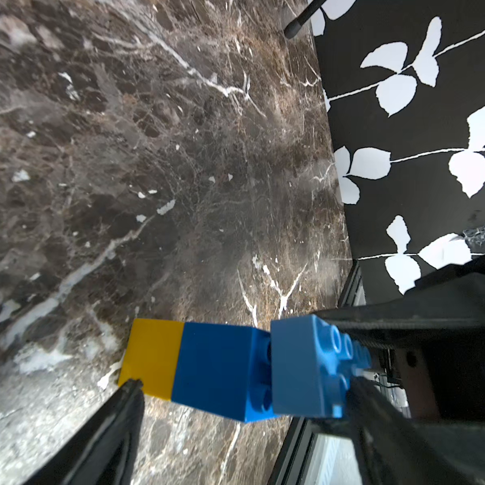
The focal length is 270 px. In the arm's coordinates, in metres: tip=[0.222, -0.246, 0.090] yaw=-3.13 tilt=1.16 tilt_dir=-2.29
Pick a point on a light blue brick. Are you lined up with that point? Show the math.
Light blue brick: pixel (308, 369)
Going straight down, the gripper lands at: (110, 368)
Gap right in the picture ≈ 0.013 m
Gap up in the picture ≈ 0.007 m
Picture right, in the arm's axes = (cos(yaw), sin(yaw)) = (cos(-3.13), sin(-3.13)) = (-1.000, -0.012)
Picture up, in the arm's axes = (-sin(yaw), cos(yaw)) = (0.012, -1.000)
Move = gap right · picture right + gap up · picture up = 0.013 · (-1.000, -0.012) + 0.007 · (0.012, -1.000) = (-0.013, -0.007) m
New position = tip + move = (0.222, -0.246) + (-0.013, -0.007) = (0.209, -0.253) m
Distance to move = √((-0.013)² + (-0.007)²) = 0.015 m
Lined up (within 0.02 m)? 0.015 < 0.02, so yes
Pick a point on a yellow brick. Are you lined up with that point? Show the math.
Yellow brick: pixel (153, 357)
Going straight down, the gripper lands at: (110, 368)
Gap right in the picture ≈ 0.008 m
Gap up in the picture ≈ 0.006 m
Picture right, in the arm's axes = (cos(yaw), sin(yaw)) = (cos(-3.13), sin(-3.13)) = (-1.000, -0.012)
Picture up, in the arm's axes = (-sin(yaw), cos(yaw)) = (0.012, -1.000)
Move = gap right · picture right + gap up · picture up = 0.008 · (-1.000, -0.012) + 0.006 · (0.012, -1.000) = (-0.008, -0.006) m
New position = tip + move = (0.222, -0.246) + (-0.008, -0.006) = (0.214, -0.252) m
Distance to move = √((-0.008)² + (-0.006)²) = 0.010 m
Lined up (within 0.02 m)? 0.010 < 0.02, so yes
